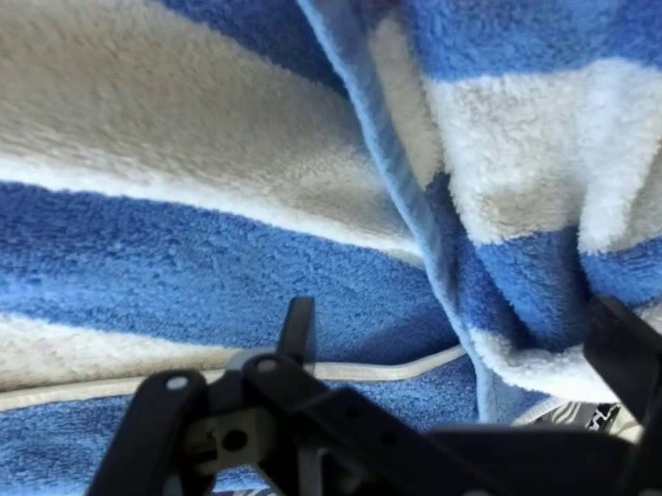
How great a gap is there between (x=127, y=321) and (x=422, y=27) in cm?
14.2

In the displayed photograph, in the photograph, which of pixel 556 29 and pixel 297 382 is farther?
pixel 556 29

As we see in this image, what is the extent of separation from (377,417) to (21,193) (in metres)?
0.12

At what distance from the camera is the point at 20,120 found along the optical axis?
0.12 metres

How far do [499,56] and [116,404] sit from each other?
0.19 m

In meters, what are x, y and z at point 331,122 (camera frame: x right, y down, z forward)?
(0.000, -0.042, 0.171)

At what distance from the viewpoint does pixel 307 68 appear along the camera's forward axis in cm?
16.5

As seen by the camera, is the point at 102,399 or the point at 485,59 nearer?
the point at 485,59

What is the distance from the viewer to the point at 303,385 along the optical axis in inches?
4.22

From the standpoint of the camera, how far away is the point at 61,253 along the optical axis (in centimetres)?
15.5

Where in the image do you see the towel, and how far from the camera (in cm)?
[174,269], 17.7 cm

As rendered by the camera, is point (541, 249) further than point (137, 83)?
Yes

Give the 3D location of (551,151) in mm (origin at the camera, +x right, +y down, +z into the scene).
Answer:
(88, -38, 198)

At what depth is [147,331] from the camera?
7.58 inches

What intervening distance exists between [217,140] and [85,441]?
13.7cm

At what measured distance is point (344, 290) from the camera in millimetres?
225

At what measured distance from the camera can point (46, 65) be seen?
4.77 inches

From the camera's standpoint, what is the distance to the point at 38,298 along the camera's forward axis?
16.3cm
